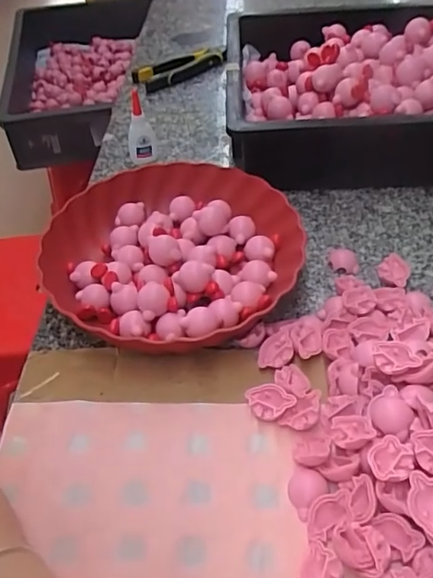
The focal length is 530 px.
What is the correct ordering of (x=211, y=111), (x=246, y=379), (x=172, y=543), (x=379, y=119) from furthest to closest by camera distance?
(x=211, y=111) → (x=379, y=119) → (x=246, y=379) → (x=172, y=543)

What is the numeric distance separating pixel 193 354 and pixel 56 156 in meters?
0.72

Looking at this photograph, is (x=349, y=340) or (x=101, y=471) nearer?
(x=101, y=471)

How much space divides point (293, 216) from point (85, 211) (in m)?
0.21

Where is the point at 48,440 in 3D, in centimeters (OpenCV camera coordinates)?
(-12.9, 11.6, 39.7)

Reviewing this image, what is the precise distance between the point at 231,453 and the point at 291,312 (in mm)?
151

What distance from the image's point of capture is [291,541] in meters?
0.34

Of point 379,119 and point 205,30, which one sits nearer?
point 379,119

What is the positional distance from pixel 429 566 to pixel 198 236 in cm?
33.1

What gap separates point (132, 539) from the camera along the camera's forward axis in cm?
34.5

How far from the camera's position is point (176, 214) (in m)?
0.55

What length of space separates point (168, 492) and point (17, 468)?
0.377 ft

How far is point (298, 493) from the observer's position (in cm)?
36.0

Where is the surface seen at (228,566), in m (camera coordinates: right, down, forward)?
(0.008, 0.178, 0.332)

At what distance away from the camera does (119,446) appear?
0.39 metres

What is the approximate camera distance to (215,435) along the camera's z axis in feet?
1.30

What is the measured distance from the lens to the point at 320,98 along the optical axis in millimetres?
617

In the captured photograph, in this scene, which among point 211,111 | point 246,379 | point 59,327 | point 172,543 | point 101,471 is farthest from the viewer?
point 211,111

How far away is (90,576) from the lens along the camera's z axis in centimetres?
33.0

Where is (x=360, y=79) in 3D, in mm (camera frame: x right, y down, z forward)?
(160, -234, 603)

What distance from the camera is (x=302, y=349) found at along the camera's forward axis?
0.43 metres

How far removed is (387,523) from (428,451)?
5.2 centimetres

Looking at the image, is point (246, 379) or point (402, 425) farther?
point (246, 379)
